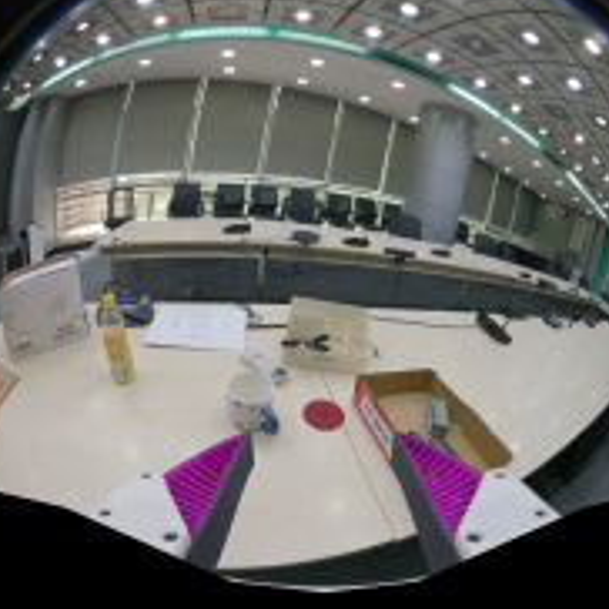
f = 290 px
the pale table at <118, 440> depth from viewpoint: 0.43 m.
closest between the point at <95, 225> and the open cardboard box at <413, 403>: The open cardboard box at <413, 403>.
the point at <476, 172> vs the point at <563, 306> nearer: The point at <563, 306>.
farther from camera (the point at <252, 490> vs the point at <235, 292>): The point at <235, 292>.
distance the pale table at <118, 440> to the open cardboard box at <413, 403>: 0.67 m.
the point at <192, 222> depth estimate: 2.43 m.
